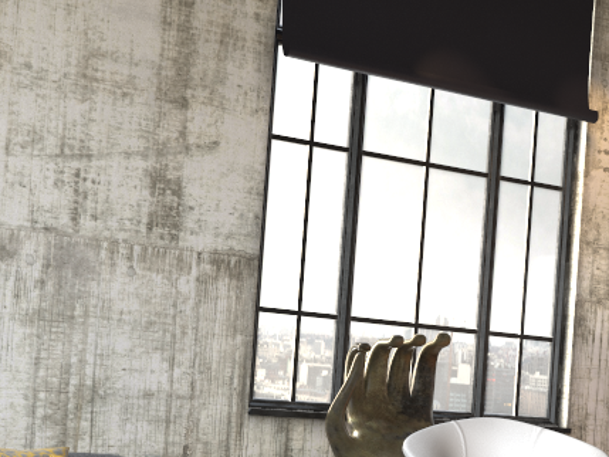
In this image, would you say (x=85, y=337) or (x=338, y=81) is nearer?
(x=85, y=337)

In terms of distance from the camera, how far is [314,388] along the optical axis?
768 cm

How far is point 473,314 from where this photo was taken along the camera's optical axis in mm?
8385

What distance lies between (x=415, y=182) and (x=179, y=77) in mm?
1812

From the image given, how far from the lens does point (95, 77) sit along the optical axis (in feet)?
22.7

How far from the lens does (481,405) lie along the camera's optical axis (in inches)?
328

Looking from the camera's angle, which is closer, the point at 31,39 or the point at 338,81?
the point at 31,39

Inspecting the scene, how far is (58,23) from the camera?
22.4ft

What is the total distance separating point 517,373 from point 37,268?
3.51 metres

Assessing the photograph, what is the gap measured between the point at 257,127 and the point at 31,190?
1465 millimetres

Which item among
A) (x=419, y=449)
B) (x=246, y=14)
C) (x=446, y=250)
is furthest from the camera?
(x=446, y=250)

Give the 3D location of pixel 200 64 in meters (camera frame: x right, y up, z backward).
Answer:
(-0.60, 0.93, -7.28)

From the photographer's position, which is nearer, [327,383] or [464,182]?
[327,383]

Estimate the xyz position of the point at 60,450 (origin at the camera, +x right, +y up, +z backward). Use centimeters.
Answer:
(-80, -73, -404)

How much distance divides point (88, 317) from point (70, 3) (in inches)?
66.8

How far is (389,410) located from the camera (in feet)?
23.8

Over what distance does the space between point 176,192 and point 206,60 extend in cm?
79

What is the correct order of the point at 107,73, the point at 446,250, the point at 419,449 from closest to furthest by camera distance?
1. the point at 419,449
2. the point at 107,73
3. the point at 446,250

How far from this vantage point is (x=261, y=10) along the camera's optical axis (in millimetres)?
7531

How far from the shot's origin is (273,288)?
757 centimetres

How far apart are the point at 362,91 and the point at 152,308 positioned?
2.01 metres

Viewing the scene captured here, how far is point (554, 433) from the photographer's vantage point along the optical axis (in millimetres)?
6722

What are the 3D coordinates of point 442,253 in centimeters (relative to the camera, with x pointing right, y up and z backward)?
(89, -17, -827)
